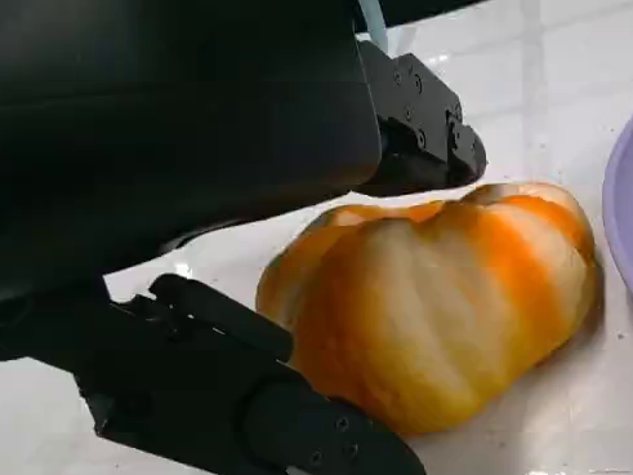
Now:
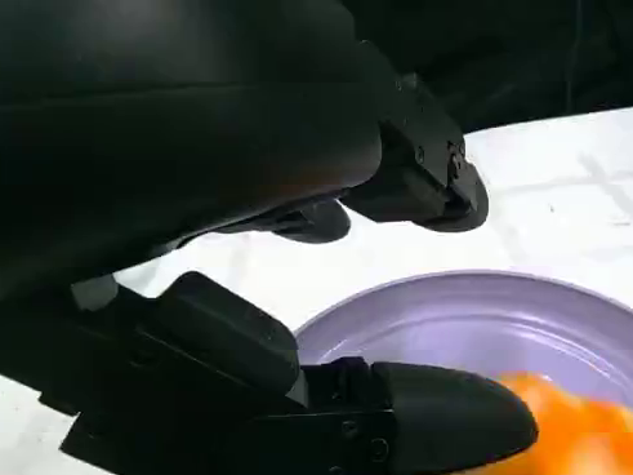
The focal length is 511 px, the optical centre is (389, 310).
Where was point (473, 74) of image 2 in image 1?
out of view
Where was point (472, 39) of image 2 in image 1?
out of view
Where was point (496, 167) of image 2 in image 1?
out of view
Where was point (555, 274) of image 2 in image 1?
out of view
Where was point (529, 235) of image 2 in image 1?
out of view
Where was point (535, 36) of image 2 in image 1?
out of view
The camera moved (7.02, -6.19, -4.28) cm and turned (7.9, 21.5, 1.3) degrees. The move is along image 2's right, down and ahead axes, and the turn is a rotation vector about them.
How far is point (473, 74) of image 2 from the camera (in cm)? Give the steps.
In image 1: out of view, so can't triangulate
Estimated depth ≈ 63.9 cm
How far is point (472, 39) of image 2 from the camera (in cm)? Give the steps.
In image 1: out of view, so can't triangulate
Estimated depth ≈ 62.1 cm
